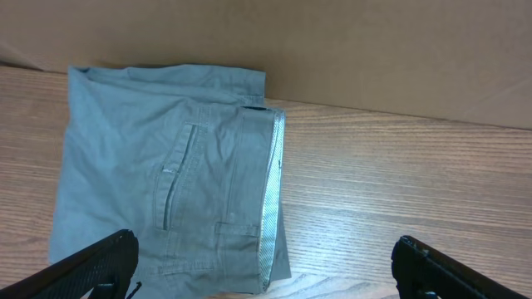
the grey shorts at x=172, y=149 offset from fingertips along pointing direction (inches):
8.7
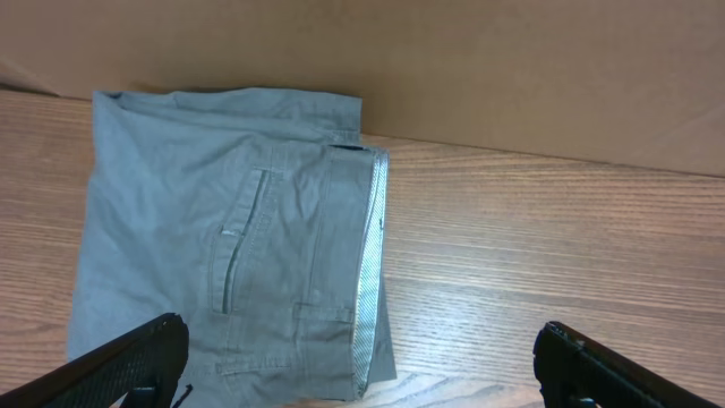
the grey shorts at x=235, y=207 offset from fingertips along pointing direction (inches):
8.7
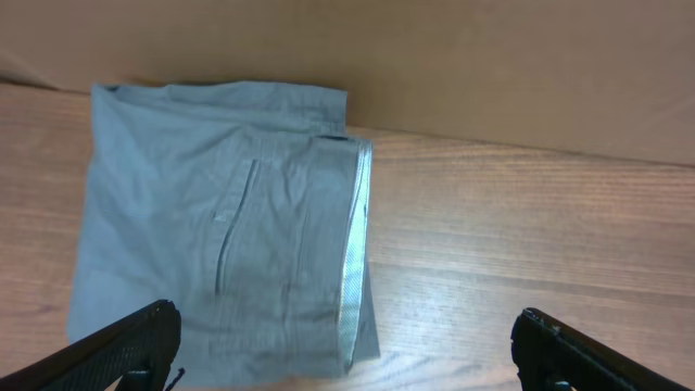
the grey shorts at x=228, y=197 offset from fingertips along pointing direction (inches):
8.8
